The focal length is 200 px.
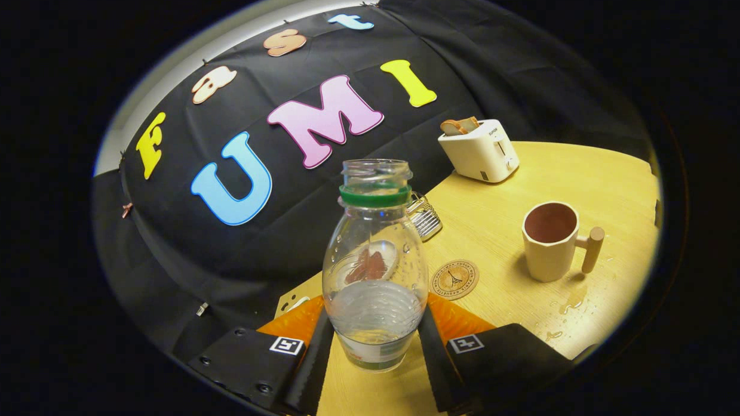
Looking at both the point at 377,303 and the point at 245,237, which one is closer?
the point at 377,303

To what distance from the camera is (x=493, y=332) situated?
0.201ft

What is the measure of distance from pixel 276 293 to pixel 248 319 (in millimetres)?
253

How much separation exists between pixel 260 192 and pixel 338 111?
42.5 cm

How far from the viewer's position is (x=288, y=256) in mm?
650

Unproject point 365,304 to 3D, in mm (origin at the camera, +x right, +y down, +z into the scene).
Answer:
(-3, 55, 87)

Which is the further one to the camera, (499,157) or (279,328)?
(499,157)

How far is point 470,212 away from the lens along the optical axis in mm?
434

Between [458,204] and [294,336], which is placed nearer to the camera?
[294,336]

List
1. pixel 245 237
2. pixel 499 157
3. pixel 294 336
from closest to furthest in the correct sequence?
pixel 294 336, pixel 499 157, pixel 245 237

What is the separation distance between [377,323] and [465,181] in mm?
607

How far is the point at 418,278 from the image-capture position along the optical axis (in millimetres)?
92

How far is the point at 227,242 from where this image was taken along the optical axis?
22.77 inches

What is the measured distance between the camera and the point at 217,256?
57.2 cm

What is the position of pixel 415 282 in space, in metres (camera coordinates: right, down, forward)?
(0.023, 0.043, 0.091)

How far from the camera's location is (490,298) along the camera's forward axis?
220 mm

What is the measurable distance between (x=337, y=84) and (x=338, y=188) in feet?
1.549

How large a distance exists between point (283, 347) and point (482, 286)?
29.6 cm

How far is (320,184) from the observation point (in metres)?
0.643

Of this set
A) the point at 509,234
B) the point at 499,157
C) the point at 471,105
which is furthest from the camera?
the point at 471,105

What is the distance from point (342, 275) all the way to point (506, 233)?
0.346 m

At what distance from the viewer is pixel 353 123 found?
2.104 feet

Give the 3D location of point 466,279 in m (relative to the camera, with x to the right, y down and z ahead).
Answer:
(0.159, 0.136, 0.277)
